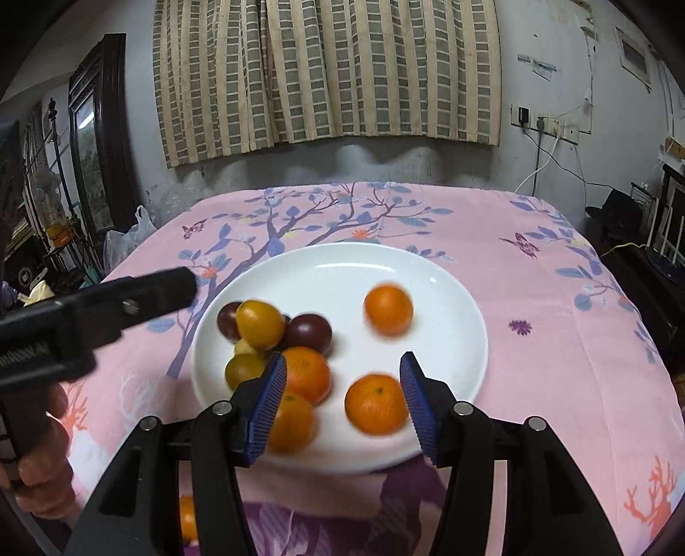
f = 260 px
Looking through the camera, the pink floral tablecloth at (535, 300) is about 24.7 cm away.
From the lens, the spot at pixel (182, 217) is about 53.8 cm away.
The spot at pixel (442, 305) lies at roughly 24.5 cm from the camera.
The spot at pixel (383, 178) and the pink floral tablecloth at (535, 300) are 84.5 cm apart.
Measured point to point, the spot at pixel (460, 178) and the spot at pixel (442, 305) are 86.0 cm apart.
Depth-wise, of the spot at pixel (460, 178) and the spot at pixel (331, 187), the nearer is the spot at pixel (331, 187).
